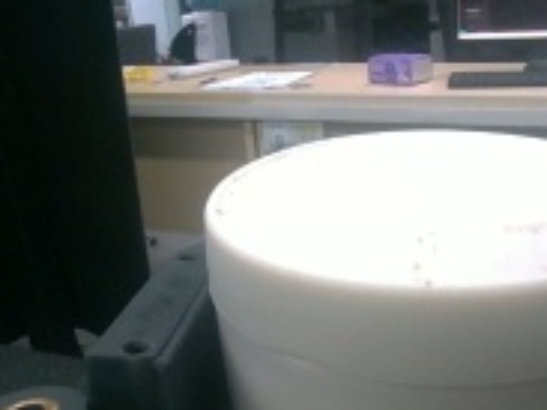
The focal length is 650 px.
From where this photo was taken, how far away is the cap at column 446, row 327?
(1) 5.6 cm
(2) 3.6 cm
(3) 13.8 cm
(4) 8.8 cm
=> 1
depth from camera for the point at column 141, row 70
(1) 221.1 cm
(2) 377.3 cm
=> 1
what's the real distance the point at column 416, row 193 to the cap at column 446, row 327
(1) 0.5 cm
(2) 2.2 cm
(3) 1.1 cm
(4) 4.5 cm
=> 2
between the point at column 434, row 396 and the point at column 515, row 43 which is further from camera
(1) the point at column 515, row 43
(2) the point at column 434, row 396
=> 1
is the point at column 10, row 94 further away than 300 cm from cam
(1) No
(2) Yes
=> 1
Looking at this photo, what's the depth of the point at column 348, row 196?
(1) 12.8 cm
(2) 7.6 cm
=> 2
